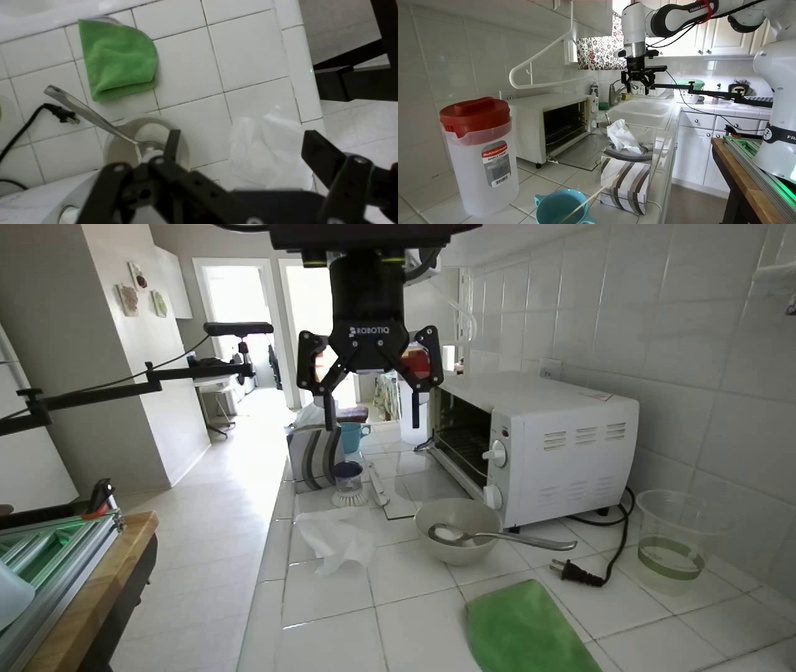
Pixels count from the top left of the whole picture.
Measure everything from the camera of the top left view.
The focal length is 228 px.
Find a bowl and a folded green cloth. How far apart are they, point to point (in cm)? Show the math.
Bowl: at (113, 152), depth ≈ 33.8 cm
Folded green cloth: at (119, 59), depth ≈ 35.0 cm
Offset across the image ≈ 14.1 cm
Depth offset = 35.0 - 33.8 = 1.2 cm
Straight-line distance = √(offset across the image² + depth offset²) = √(14.1² + 1.2²) = 14.2 cm
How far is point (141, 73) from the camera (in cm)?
34.5
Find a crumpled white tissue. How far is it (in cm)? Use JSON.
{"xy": [264, 149], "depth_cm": 34.3}
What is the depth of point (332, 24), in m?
1.312
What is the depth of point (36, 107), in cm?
38.1
